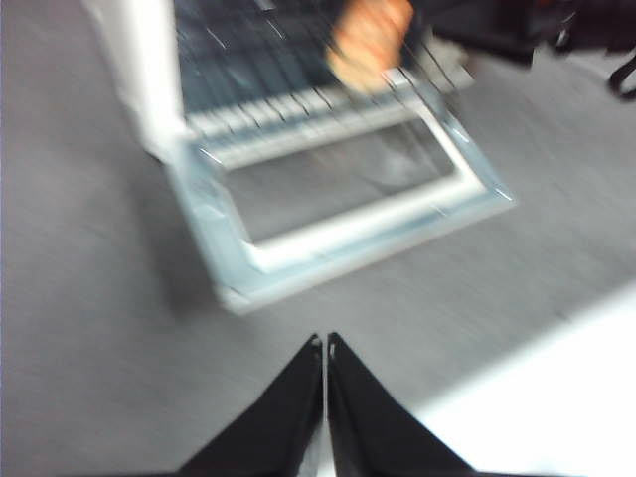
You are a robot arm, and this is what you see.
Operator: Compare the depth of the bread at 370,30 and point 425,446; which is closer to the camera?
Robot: Point 425,446 is nearer the lens.
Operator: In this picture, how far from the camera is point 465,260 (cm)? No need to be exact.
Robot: It's about 45 centimeters away.
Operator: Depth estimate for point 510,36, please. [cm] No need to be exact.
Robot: Looks like 27 centimeters.
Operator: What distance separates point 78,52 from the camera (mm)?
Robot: 454 millimeters or so.
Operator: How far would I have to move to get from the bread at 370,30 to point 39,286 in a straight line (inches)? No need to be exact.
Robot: I get 13 inches.
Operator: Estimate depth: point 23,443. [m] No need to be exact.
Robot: Looks like 0.30 meters.
